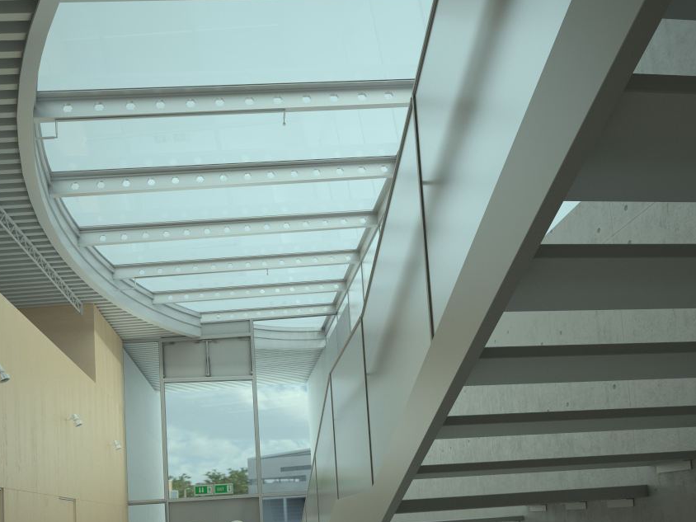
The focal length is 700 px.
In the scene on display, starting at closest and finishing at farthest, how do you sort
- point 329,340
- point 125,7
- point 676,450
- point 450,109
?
point 450,109 < point 676,450 < point 125,7 < point 329,340

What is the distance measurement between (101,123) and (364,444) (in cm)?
561

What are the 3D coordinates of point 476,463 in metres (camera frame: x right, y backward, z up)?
(0.60, -3.16, -0.93)

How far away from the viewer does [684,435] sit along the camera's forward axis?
3500 millimetres

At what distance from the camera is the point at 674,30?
3963 millimetres

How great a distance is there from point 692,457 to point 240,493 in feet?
41.2

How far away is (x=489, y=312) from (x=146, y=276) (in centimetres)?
1114

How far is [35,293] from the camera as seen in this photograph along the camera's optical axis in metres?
11.8

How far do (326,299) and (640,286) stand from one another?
13.9 meters

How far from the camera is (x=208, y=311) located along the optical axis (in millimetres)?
15772

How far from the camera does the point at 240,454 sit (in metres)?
14.8

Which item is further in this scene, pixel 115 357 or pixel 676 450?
pixel 115 357

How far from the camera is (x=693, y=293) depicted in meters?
2.32

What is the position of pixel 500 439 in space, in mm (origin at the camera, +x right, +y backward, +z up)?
(1346, -6005, -1539)

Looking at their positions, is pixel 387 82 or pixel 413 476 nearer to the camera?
pixel 413 476

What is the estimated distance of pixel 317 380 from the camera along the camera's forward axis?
1567 centimetres

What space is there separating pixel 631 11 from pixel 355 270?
12238 millimetres

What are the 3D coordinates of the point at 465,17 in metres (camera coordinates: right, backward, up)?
(0.35, -2.34, 0.69)

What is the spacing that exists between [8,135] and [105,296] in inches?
203

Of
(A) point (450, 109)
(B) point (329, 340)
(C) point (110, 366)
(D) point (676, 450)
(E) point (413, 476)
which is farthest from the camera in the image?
(B) point (329, 340)

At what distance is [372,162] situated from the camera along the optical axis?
9.92m

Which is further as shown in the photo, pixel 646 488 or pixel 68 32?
pixel 68 32

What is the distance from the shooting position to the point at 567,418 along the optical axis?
2.79 m
